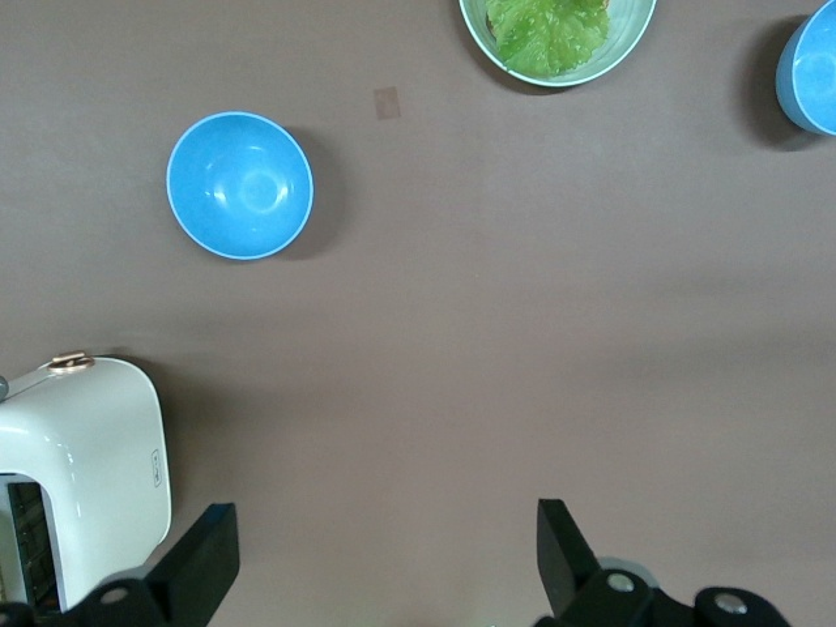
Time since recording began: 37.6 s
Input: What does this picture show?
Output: Seen from above, a plain greyish-brown surface holds two blue bowls, a pale green bowl with a lettuce leaf and a white toaster, with black gripper fingers at the bottom edge.
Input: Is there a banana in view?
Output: No, there isn't.
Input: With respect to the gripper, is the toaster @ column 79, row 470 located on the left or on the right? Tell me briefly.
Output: To reach the toaster @ column 79, row 470, the hand has to go left.
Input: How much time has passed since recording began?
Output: 37.6 seconds have passed since recording began.
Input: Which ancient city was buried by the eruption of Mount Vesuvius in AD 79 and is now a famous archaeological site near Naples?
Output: The city was Pompeii.
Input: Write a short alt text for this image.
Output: Bowls and a toaster near a gripper
